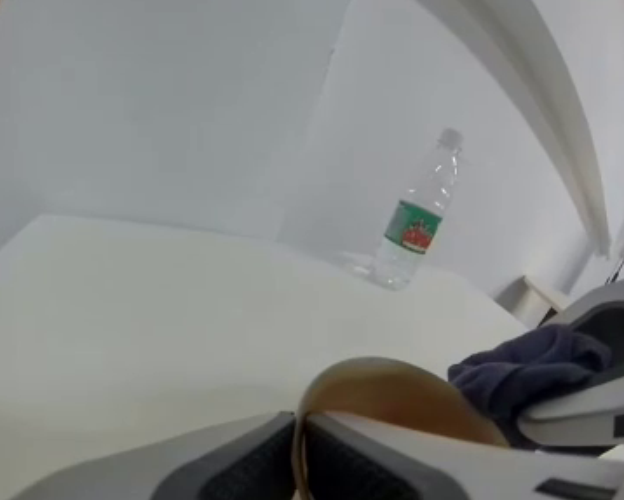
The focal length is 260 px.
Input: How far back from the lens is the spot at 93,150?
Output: approx. 9.4 in
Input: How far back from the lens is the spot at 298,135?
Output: approx. 13.6 in
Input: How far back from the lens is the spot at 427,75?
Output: approx. 18.6 in
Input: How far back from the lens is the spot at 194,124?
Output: approx. 11.1 in
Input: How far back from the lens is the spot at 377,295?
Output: approx. 14.8 in
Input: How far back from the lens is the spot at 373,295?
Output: approx. 14.7 in
